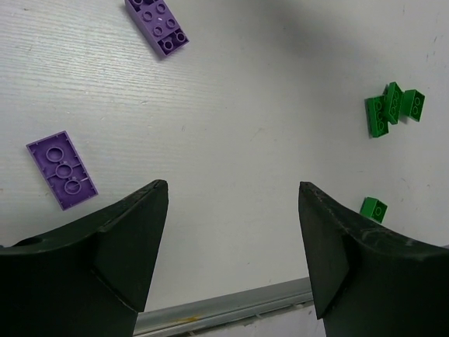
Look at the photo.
Once the picture is rotated 180 degrees, which would have the larger top-origin y pixel value, the purple lego at 54,154 or the small dark green lego at 374,209?
the purple lego

If the small dark green lego at 374,209 gets picked up only if it is not closer to the camera than the purple lego at 54,154, does the small dark green lego at 374,209 get picked up?
yes

Scanning the photo from its left edge to its right, does the centre come after or before the purple lego at 54,154?
after

Would a camera move just long enough to touch the small dark green lego at 374,209 be too short to touch the purple lego at 54,154?
no

